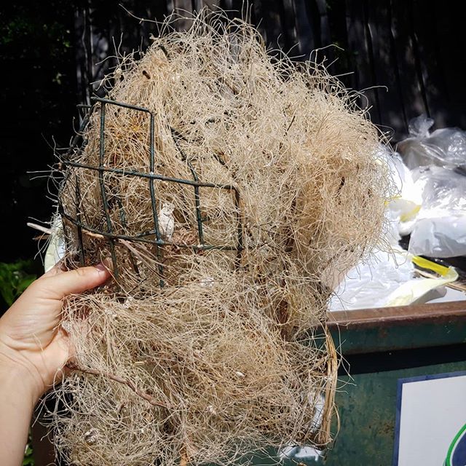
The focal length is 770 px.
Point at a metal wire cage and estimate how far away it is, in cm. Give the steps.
Position in the image: (151, 183)
Edges: (70, 147), (240, 258)
Size in pixels = sqrt((240 - 70)**2 + (258 - 147)**2) = 203 px
Actual size ~ 18.8 cm
Distance = focal length * actual size / size in pixels = 770 * 18.8 / 203 = 71.3 cm
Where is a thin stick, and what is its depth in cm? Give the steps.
Position in the image: (119, 381)
Edges: (68, 362), (167, 406)
Size in pixels = sqrt((167 - 68)**2 + (406 - 362)**2) = 108 px
Actual size ~ 10.2 cm
Distance = focal length * actual size / size in pixels = 770 * 10.2 / 108 = 72.7 cm
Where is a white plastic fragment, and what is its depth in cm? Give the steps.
Position in the image: (167, 220)
Edges: (167, 202), (167, 240)
Size in pixels = 240 - 202 = 38 px
Actual size ~ 3.5 cm
Distance = focal length * actual size / size in pixels = 770 * 3.5 / 38 = 70.9 cm
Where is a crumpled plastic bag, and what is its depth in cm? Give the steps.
Position in the image: (386, 282)
Edges: (332, 295), (453, 269)
Size in pixels = sqrt((453 - 332)**2 + (295 - 269)**2) = 124 px
Actual size ~ 16.5 cm
Distance = focal length * actual size / size in pixels = 770 * 16.5 / 124 = 102.5 cm
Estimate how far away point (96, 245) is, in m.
0.747
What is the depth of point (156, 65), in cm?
74.9
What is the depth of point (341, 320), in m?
0.874
